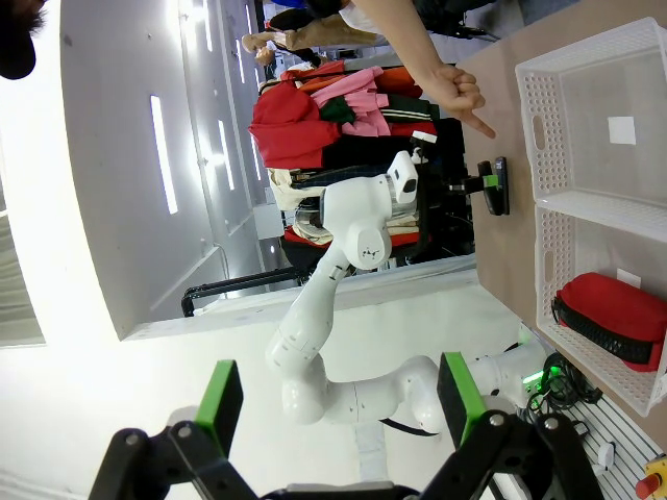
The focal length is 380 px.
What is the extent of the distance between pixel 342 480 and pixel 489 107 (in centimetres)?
229.6

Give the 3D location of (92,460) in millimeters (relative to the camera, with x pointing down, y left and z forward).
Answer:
(1547, 1833, 2137)

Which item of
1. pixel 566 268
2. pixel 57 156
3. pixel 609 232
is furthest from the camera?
pixel 57 156

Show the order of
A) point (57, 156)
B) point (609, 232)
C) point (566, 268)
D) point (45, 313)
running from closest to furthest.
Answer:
1. point (609, 232)
2. point (566, 268)
3. point (57, 156)
4. point (45, 313)

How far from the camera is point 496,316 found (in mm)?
2071

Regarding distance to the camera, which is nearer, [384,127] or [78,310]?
[384,127]

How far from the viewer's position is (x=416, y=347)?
2086 mm

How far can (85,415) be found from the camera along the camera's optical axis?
204.3 centimetres

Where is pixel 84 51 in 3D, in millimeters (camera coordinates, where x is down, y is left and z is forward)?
(-1289, 1566, 1746)

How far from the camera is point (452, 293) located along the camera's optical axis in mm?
2019

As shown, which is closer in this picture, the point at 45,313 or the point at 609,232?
the point at 609,232

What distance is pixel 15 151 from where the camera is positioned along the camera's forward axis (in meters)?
1.579

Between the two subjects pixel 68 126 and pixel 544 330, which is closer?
pixel 544 330

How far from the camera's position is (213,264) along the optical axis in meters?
3.539

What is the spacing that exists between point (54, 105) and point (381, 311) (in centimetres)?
217.9

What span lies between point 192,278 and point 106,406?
1.363 metres

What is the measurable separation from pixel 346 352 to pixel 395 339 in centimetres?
28.5

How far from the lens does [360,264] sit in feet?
2.342

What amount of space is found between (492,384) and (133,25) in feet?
11.127

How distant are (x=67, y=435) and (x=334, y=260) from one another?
2756 millimetres

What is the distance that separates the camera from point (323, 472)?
83.94 inches

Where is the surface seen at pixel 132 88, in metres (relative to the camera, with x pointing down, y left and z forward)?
(-1.301, 1.552, 2.420)

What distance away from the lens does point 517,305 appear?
2.573 feet
